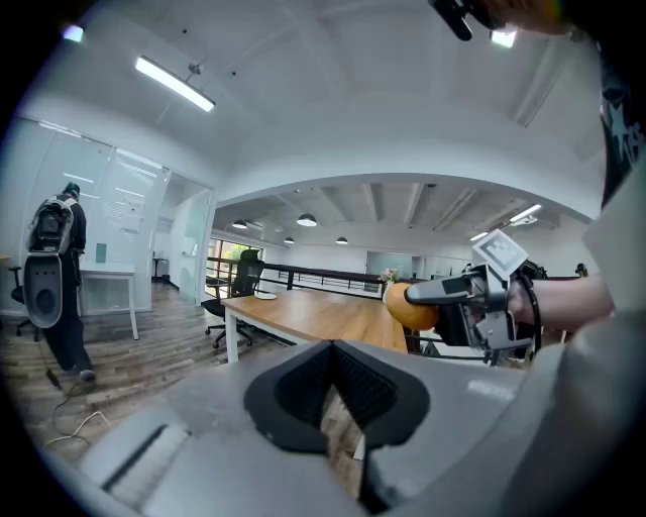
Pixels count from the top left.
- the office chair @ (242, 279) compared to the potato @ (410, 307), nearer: the potato
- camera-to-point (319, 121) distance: 1.92m
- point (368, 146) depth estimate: 1.58m
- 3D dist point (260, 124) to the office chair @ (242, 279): 2.69m
